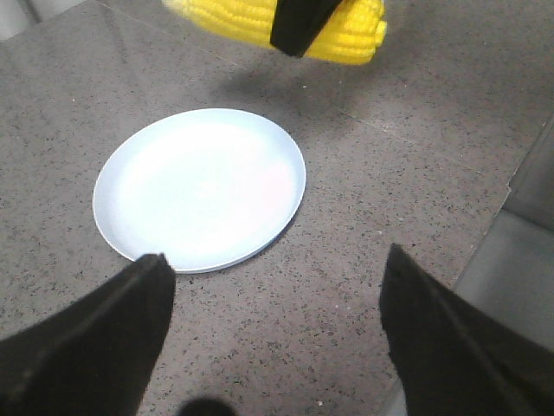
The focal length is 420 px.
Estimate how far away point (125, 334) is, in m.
0.089
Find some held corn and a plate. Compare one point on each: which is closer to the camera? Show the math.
Held corn: at (235, 19), depth ≈ 33.1 cm
Plate: at (200, 185), depth ≈ 38.6 cm
Compare the depths: 33.1 < 38.6
Closer: held corn
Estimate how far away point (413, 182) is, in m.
0.376
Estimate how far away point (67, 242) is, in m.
0.362
